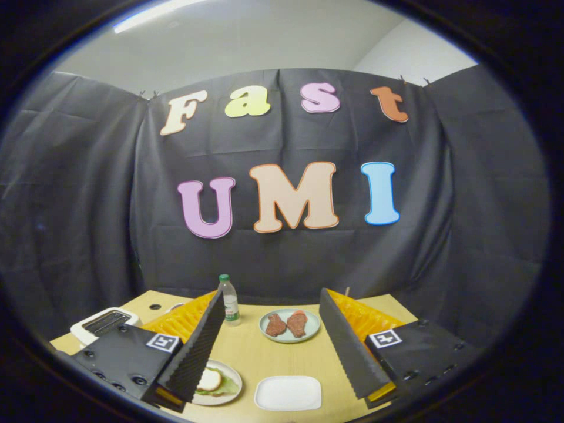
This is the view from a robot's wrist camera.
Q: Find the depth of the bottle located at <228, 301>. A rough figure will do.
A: 54 centimetres.
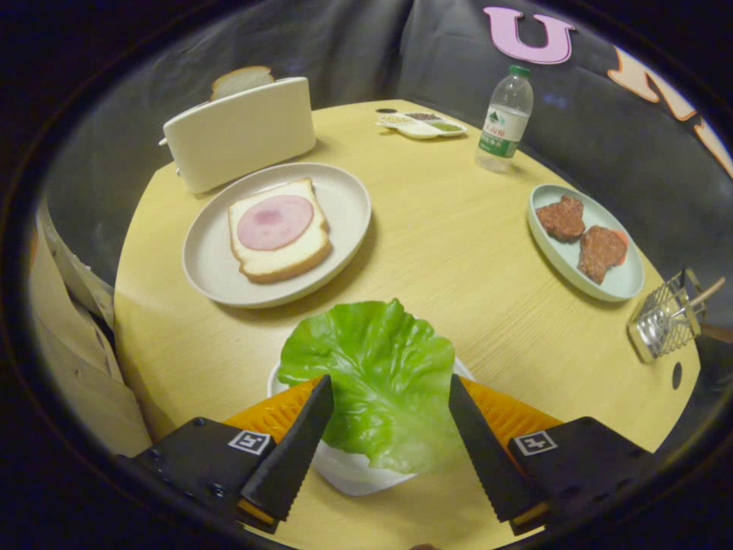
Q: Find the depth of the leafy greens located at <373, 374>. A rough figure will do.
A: 14 centimetres.
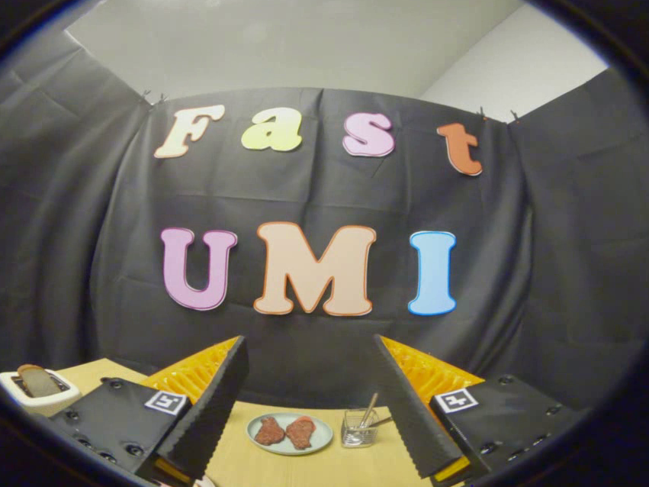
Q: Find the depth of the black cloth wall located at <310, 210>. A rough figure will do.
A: 72 centimetres.
